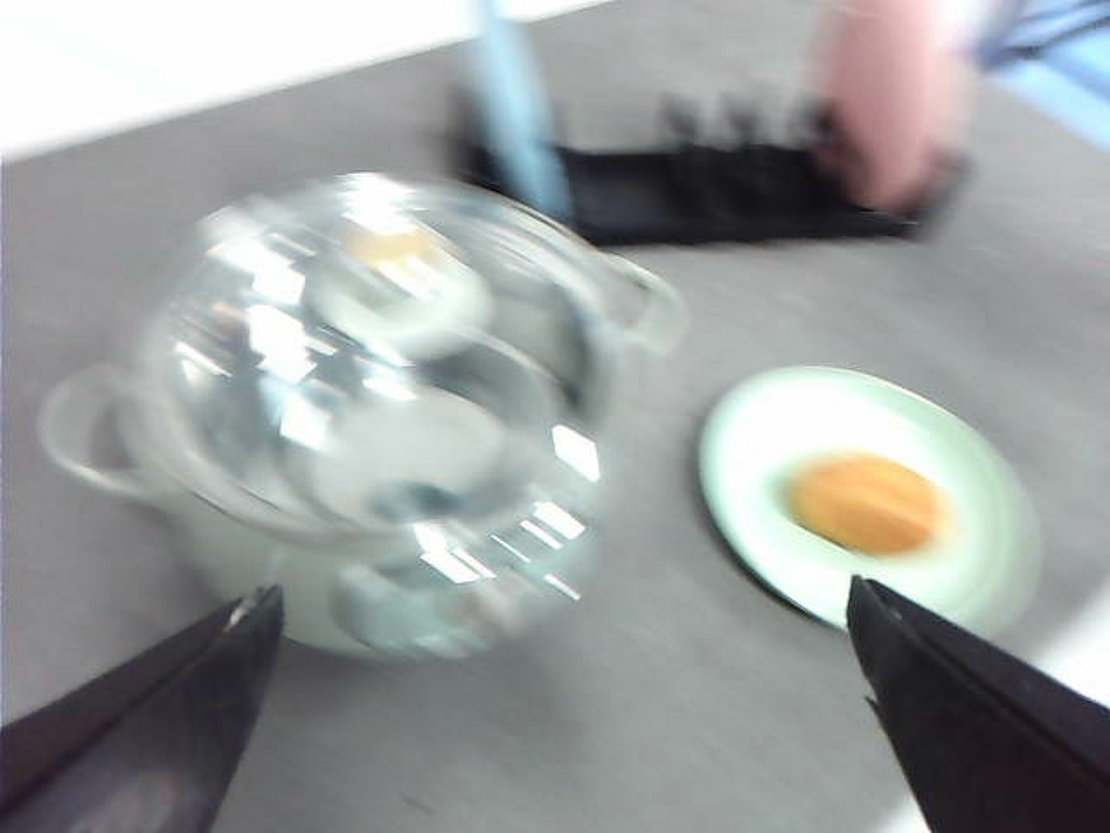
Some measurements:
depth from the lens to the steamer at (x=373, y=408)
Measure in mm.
494 mm
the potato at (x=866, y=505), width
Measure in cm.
6.2 cm
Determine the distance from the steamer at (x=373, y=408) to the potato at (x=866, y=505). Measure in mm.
308 mm
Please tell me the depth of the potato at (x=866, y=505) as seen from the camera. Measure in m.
0.477 m
